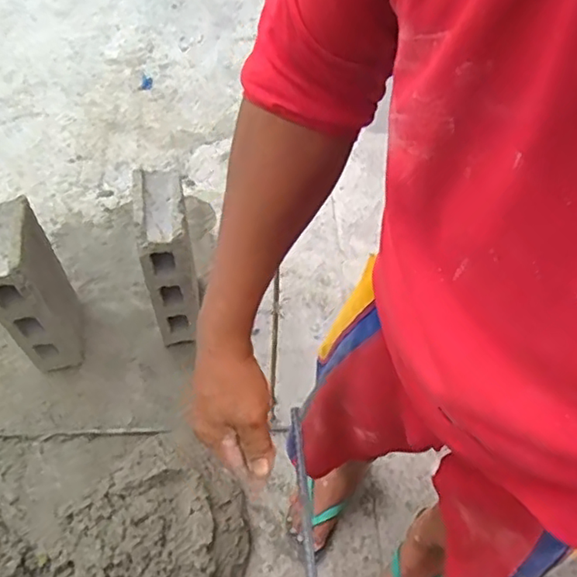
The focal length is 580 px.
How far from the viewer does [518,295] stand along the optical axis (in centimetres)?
26.3

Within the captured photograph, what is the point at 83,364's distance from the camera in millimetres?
1454

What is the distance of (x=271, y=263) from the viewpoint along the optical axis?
1.562ft

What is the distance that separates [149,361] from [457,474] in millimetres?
1026

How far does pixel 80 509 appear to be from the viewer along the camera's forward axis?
3.857 ft

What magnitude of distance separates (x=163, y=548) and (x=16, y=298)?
1.869 ft

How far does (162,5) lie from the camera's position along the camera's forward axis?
2.271 meters

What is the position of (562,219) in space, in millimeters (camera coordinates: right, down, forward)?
(106, -27, 227)

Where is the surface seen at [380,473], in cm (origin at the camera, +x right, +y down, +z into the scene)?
(20.4, 41.0, 129.6)

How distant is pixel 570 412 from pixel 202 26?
7.337 feet

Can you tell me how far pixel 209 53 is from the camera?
83.34 inches

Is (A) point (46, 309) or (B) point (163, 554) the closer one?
(B) point (163, 554)

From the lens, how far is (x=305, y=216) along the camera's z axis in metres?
0.474

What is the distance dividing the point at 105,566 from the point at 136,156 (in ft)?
4.009

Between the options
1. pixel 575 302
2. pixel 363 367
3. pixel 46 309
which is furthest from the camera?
pixel 46 309

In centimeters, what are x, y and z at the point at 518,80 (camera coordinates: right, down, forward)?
(8.6, -7.8, 21.9)

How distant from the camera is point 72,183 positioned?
1799 millimetres

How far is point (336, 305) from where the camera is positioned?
1574 millimetres

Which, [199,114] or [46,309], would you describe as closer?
[46,309]

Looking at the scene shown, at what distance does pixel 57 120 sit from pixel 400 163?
190.4 cm

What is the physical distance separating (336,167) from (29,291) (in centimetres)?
90.5

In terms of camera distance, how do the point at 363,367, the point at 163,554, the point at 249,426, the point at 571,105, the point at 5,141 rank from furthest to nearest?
the point at 5,141, the point at 163,554, the point at 363,367, the point at 249,426, the point at 571,105

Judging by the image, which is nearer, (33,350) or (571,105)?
(571,105)
